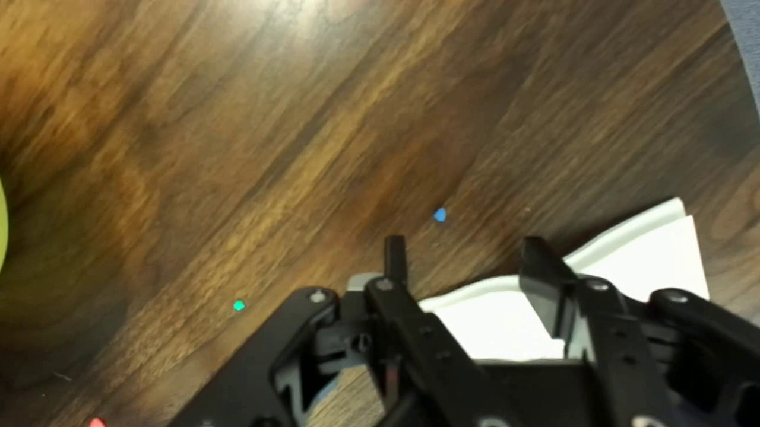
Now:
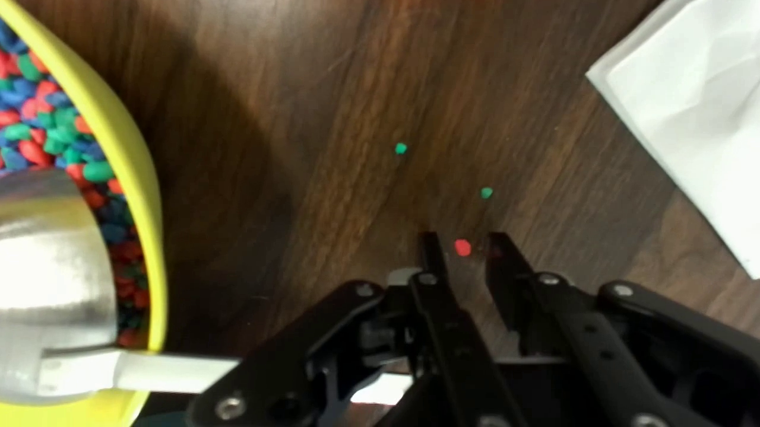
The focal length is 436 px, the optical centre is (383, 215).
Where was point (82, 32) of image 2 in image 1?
out of view
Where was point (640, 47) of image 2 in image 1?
[448, 305]
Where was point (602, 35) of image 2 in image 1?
[425, 284]
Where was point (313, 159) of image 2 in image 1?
[160, 284]
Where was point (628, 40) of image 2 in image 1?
[441, 297]
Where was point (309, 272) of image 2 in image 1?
[119, 371]
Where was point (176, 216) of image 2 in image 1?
[13, 282]
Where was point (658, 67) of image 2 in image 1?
[457, 324]
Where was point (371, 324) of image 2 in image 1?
on the gripper
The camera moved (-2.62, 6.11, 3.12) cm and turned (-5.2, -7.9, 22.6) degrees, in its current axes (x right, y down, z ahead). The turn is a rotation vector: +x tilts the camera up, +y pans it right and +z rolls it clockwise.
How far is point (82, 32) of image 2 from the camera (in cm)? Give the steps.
Same point in image 1: out of view, so can't triangulate
Depth by eye ≈ 14.4 cm
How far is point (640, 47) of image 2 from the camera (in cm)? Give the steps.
Same point in image 1: (448, 305)
Lens distortion: small
With the camera's turn undone = (448, 305) rotated by (5.2, 7.9, -22.6) degrees = (531, 223)
Shift in y = 223 - 47 = 176 px
Pixels from centre = 223 - 215 = 8 px
Depth = (focal length * move down - pixels from centre * move ahead) / shift = (436 * 6.11 - 8 * 3.12) / 176 = (2663.96 - 24.96) / 176 = 2639 / 176 = 15.0 cm
